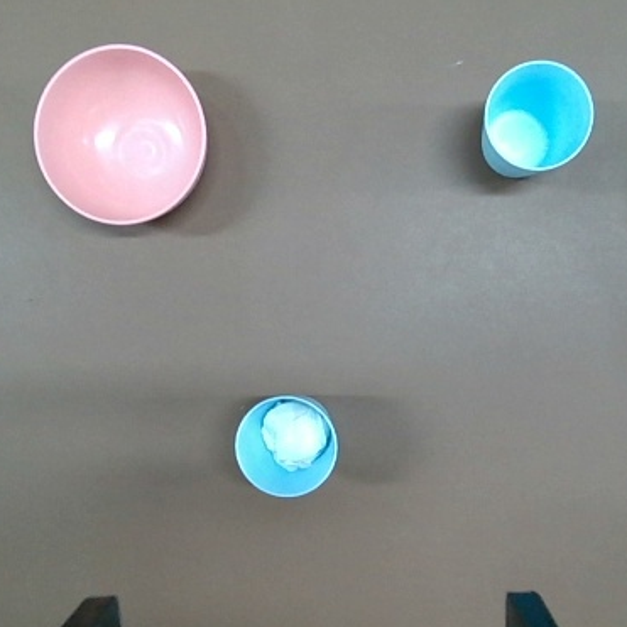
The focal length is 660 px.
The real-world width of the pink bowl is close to 0.129 m.
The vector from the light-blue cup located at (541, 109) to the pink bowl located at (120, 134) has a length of 0.340 m.
